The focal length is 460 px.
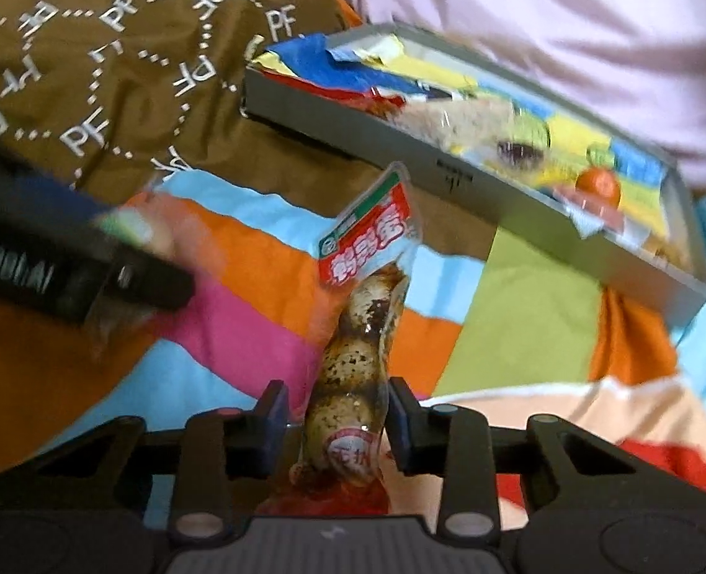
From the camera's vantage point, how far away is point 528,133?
1.288 ft

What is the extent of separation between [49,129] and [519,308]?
292 millimetres

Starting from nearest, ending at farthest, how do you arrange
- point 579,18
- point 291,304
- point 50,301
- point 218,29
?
point 50,301
point 291,304
point 218,29
point 579,18

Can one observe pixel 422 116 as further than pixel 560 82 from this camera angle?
No

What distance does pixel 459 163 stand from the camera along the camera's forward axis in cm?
25.8

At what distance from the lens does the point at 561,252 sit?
0.845 feet

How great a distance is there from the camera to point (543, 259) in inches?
10.21

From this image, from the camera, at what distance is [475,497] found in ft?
0.211

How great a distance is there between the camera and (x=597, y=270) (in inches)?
9.90

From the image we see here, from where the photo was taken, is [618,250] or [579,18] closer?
[618,250]

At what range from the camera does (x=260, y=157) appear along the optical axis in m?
0.304

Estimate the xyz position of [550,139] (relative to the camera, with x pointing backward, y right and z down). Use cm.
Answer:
(-39.5, 18.9, -13.9)

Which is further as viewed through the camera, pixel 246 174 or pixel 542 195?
pixel 246 174

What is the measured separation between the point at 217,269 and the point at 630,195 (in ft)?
1.173

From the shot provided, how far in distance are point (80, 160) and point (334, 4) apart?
0.292 m

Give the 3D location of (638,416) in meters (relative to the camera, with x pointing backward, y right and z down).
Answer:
(-0.212, 0.158, 0.071)

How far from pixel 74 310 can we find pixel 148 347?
0.339ft

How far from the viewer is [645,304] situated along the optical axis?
0.810 feet

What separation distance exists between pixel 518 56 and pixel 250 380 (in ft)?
1.382

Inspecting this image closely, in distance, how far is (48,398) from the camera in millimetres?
149

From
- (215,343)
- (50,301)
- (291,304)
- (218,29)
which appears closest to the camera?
(50,301)

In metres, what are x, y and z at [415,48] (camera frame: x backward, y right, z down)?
(-0.459, 0.072, -0.263)

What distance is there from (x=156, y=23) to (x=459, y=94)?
11.42 inches
